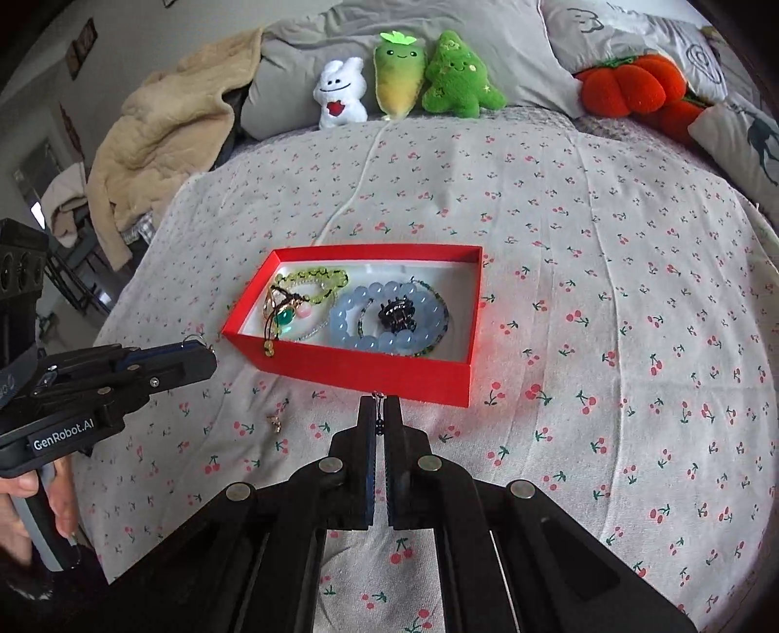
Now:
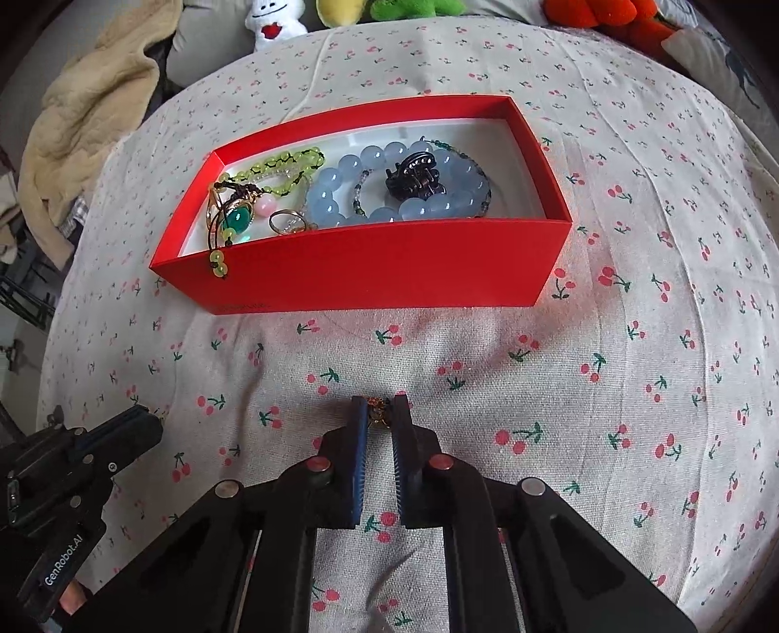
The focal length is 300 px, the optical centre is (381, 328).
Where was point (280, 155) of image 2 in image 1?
[320, 268]
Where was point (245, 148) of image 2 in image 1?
[296, 255]
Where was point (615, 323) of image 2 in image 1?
[525, 427]
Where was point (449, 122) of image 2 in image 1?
[435, 265]
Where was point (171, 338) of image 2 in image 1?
[224, 378]
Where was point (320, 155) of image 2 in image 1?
[345, 277]
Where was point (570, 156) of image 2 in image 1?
[542, 283]
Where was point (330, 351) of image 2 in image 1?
[328, 412]
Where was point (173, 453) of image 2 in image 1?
[209, 454]
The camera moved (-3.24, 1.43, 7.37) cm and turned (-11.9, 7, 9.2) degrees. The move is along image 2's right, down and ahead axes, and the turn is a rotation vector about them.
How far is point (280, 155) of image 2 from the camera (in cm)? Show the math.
In image 1: (320, 268)
Lens distortion: too large to triangulate
Depth ≈ 14.7 cm
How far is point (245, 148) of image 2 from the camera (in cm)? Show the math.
In image 1: (296, 255)
Lens distortion: too large to triangulate
Depth ≈ 14.8 cm
